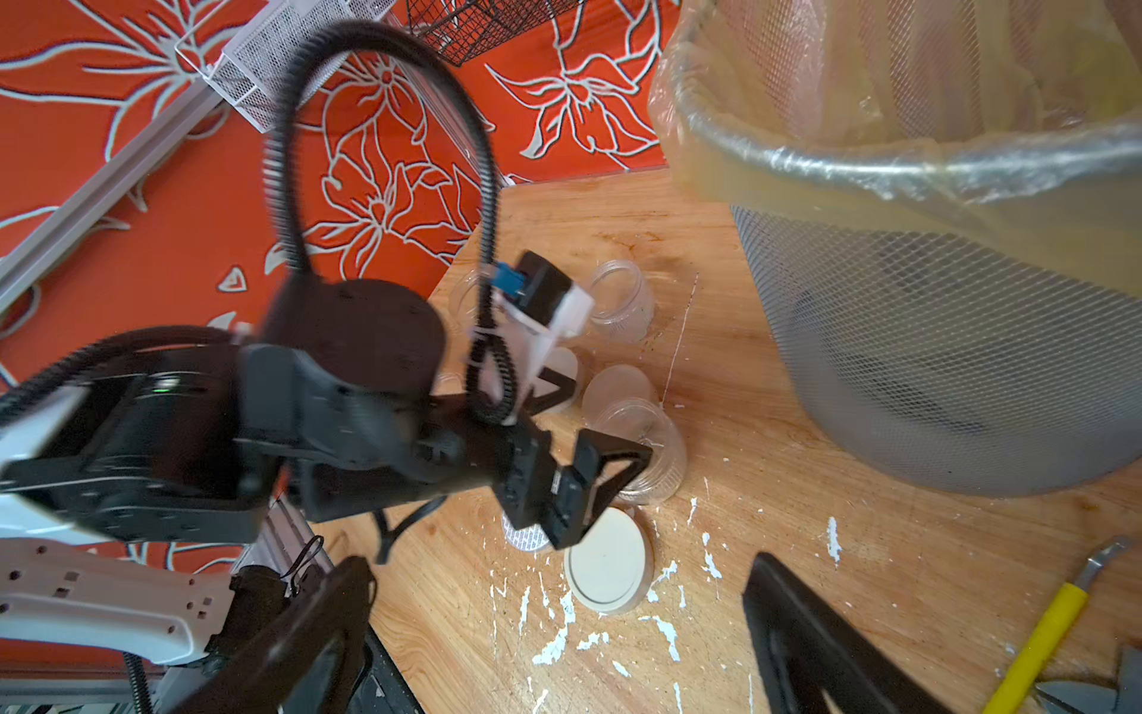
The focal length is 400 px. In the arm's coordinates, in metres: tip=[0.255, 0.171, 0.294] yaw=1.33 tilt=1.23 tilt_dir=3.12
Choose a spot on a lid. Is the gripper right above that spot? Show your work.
Lid: pixel (608, 566)
Going straight down, the gripper lands at: (764, 668)
Gap right in the image: about -0.109 m
Gap up in the image: about 0.071 m
Image right, in the arm's axes = (cos(yaw), sin(yaw)) = (cos(1.33), sin(1.33)) = (0.238, 0.971)
Image up, in the arm's axes = (-sin(yaw), cos(yaw)) = (-0.971, 0.238)
Move = gap right * image right + gap up * image up = -0.109 * (0.238, 0.971) + 0.071 * (-0.971, 0.238) = (-0.095, -0.089) m
New position = tip + move = (0.255, 0.171) + (-0.095, -0.089) = (0.160, 0.082) m
Length of the move = sqrt((-0.095)^2 + (-0.089)^2) = 0.130 m
Lined up (within 0.02 m)? 0.130 >= 0.02, so no
